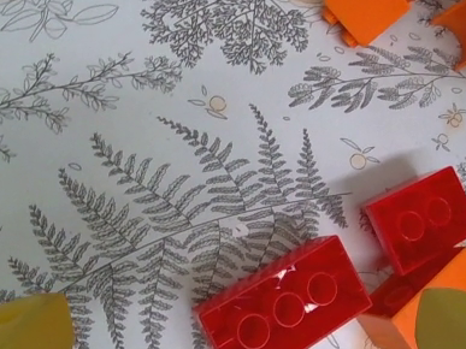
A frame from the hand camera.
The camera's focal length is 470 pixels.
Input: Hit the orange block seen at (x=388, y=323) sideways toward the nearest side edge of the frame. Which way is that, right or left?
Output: Right
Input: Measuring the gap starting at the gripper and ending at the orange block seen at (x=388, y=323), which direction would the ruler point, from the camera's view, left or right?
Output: Right
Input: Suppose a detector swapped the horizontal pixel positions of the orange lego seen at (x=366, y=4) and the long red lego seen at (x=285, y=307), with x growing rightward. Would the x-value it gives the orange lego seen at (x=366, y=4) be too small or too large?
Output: Too small
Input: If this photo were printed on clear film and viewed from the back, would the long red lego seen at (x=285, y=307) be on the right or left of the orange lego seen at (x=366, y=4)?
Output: Right
